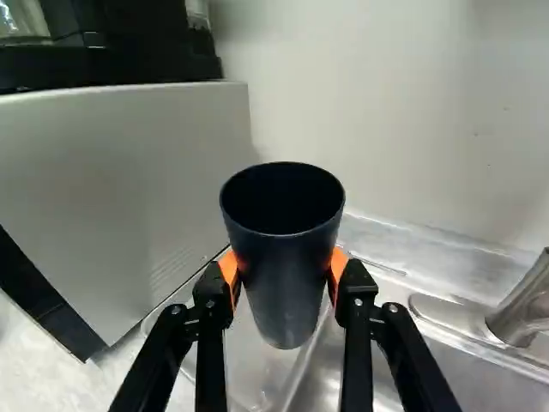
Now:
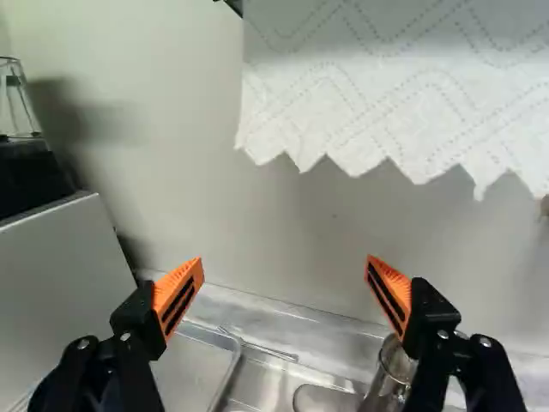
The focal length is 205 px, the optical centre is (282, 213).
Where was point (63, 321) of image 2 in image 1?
[212, 196]
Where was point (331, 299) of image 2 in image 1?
[460, 215]
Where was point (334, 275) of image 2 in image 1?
[476, 185]
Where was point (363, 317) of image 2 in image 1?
[494, 237]
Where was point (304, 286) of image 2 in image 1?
[431, 198]
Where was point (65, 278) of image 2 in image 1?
[218, 157]
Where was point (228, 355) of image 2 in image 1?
hidden
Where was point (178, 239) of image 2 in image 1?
[296, 147]
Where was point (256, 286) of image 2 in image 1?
[369, 199]
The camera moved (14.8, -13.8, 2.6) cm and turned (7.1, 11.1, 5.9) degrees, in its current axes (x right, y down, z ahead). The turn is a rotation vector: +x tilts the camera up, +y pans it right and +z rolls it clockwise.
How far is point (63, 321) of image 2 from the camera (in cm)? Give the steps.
Match in image 1: (212, 196)
Lens distortion: too large to triangulate
Depth ≈ 30.6 cm
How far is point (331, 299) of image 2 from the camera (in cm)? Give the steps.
Match in image 1: (460, 215)
Lens distortion: small
Corrected for the turn = (460, 215) rotated by (-7.1, -11.1, -5.9) degrees = (401, 224)
Disparity in y = 224 - 299 = -75 px
Pixels from centre = 224 - 213 = 11 px
Depth = (focal length × move down - pixels from centre × move ahead) / disparity = (205 × (-13.8) - 11 × 2.6) / (-75) = (-2829 - 28.6) / (-75) = -2857.6 / (-75) = 38.1 cm
